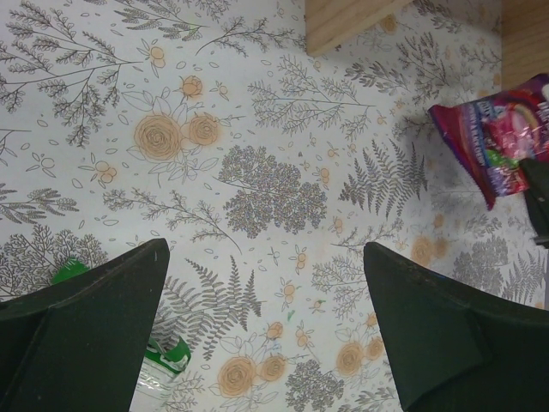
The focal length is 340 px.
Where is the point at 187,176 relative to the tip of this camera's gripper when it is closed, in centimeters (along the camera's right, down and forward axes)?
(-7.0, -4.7, 15.0)

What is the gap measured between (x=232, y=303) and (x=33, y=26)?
274mm

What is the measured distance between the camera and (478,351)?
6.9cm

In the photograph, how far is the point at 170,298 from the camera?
0.968ft

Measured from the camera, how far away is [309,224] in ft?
1.193

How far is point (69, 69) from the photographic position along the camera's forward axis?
0.253m

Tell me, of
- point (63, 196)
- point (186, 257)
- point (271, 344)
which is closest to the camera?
point (63, 196)

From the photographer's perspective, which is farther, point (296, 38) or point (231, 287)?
point (296, 38)

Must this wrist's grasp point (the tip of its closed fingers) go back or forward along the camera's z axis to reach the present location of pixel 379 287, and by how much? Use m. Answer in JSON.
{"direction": "back", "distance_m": 0.020}

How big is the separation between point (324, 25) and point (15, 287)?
0.350 m

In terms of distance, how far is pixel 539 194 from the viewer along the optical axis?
34.9cm

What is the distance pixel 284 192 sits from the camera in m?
0.348

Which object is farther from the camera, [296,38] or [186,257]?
[296,38]

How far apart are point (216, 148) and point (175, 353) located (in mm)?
179

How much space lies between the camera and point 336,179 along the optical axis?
0.380 metres

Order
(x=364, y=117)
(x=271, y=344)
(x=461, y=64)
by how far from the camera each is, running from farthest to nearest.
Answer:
(x=461, y=64) → (x=364, y=117) → (x=271, y=344)

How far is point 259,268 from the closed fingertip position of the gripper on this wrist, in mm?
191

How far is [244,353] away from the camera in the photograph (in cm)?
33.2

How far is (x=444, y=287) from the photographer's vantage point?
0.092m

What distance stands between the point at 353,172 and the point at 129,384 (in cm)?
33.3

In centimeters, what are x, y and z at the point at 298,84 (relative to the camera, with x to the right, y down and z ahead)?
(3.3, -13.1, 35.2)

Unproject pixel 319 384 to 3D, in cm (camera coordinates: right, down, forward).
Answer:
(5.9, 19.9, 37.8)

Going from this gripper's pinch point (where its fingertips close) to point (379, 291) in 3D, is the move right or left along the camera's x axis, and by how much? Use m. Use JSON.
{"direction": "right", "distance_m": 0.044}

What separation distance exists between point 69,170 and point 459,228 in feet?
1.643

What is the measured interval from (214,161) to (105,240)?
0.374ft

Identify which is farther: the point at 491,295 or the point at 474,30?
the point at 474,30

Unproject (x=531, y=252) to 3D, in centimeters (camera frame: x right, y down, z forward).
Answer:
(47.6, 7.9, 60.0)
